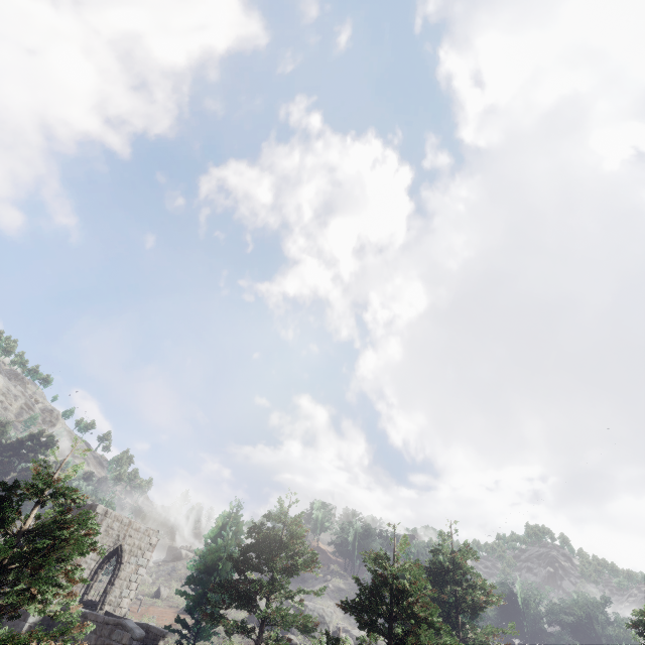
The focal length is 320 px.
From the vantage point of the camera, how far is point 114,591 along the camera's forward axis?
20.0 metres

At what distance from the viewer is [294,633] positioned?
39.3 metres

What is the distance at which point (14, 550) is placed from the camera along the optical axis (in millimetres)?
9117

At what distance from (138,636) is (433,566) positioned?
637 inches

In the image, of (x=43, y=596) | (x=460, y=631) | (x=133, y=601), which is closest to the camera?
(x=43, y=596)

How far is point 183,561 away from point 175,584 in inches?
911

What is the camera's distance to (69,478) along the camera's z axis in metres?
10.2

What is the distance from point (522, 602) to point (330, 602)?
30707mm

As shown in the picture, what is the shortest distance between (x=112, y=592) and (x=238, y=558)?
842 cm

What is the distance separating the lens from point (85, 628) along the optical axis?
816cm

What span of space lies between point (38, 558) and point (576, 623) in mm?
72944

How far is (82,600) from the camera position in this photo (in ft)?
71.0

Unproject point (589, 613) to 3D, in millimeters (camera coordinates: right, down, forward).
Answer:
(40967, 44684, 49562)

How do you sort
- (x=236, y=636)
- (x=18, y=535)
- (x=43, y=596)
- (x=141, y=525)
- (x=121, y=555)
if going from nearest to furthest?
(x=43, y=596), (x=18, y=535), (x=121, y=555), (x=141, y=525), (x=236, y=636)

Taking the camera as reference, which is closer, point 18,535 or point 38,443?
point 18,535

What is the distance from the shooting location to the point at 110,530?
796 inches

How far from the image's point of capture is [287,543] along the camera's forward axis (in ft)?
58.5

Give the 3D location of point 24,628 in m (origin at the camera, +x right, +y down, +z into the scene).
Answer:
(-14.70, 15.09, 15.91)

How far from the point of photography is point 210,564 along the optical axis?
23609mm

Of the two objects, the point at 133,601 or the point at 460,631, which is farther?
the point at 133,601

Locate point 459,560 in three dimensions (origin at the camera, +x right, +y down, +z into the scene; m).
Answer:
(8.09, 14.12, 19.11)

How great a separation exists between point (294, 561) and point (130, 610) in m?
37.0

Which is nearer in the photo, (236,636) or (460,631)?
(460,631)
